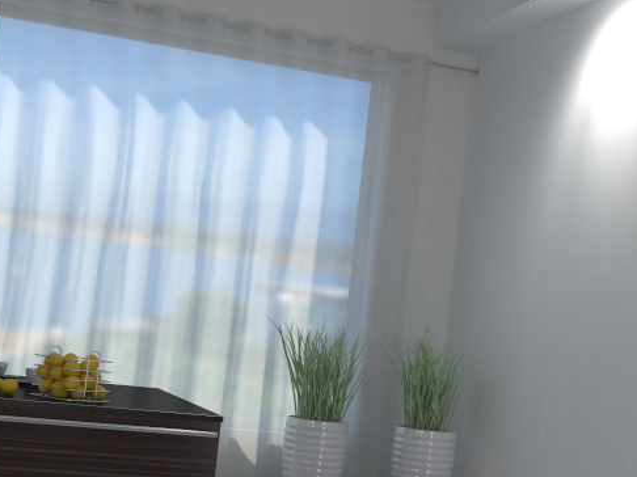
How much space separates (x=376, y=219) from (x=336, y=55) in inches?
43.6

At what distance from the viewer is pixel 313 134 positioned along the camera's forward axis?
7.69 m

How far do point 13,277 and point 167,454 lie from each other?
349 centimetres

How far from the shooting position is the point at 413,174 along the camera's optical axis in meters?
7.85

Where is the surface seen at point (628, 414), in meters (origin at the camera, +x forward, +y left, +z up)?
(5.75, -1.54, -0.88)

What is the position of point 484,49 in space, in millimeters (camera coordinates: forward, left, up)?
(7924, -1116, 1270)

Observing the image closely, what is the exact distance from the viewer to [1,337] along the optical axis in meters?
6.97

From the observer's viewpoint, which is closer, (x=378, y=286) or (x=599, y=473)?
(x=599, y=473)

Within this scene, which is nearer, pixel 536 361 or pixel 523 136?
pixel 536 361

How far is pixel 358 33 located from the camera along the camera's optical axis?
7878 millimetres

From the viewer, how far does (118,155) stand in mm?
7240

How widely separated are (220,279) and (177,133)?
0.97 metres

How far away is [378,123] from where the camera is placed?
7.78 meters

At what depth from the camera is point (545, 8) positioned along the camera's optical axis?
22.6ft

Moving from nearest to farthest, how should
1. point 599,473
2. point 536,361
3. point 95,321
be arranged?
point 599,473
point 536,361
point 95,321

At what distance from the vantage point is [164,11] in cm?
738

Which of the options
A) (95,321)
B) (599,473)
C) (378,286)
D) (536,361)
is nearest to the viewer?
(599,473)

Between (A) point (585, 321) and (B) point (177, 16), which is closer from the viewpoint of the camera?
(A) point (585, 321)

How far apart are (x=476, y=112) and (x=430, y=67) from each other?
0.44 m

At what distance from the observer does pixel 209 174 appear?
24.4 feet

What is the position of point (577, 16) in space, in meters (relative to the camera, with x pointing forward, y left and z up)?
(6.82, -1.50, 1.28)

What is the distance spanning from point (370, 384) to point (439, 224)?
3.95 ft

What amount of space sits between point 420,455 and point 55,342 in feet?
7.68
